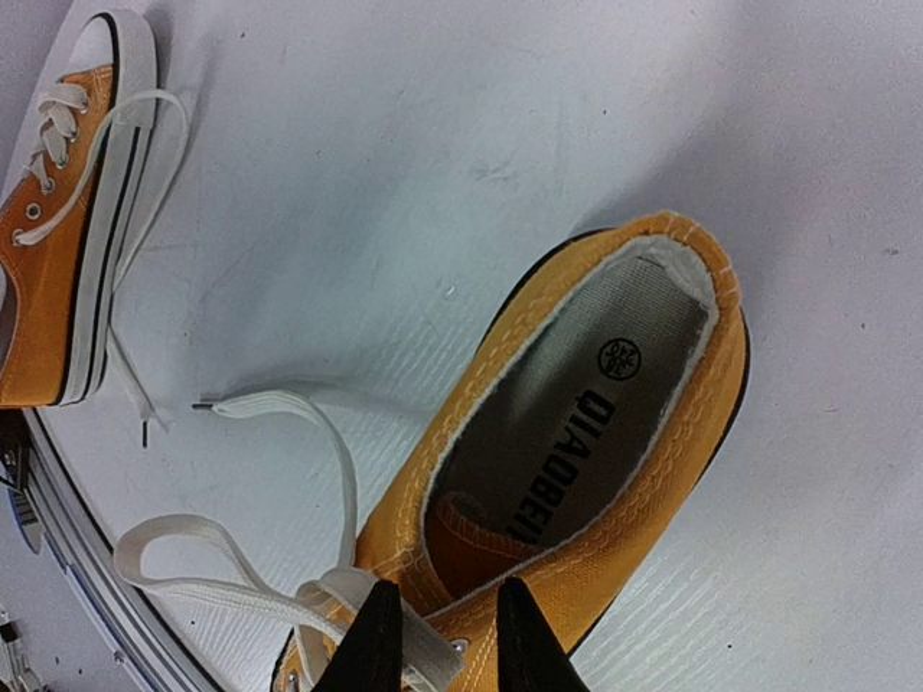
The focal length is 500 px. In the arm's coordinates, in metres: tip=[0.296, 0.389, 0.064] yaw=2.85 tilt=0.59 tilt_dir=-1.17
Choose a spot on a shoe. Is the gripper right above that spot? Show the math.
Shoe: at (65, 215)
Where the gripper would land: (496, 554)
Error right in the image ≈ -0.238 m
Error up in the image ≈ 0.123 m
Image right, in the arm's axes = (cos(yaw), sin(yaw)) = (cos(2.85), sin(2.85)) = (-0.958, 0.287)
Image up, in the arm's axes = (-sin(yaw), cos(yaw)) = (-0.287, -0.958)
Move = error right × image right + error up × image up = -0.238 × (-0.958, 0.287) + 0.123 × (-0.287, -0.958) = (0.193, -0.186) m
New position = tip + move = (0.296, 0.389) + (0.193, -0.186) = (0.489, 0.203) m
Distance to move = √(0.193² + (-0.186)²) = 0.268 m
Lined up (within 0.02 m)? 0.268 ≥ 0.02, so no
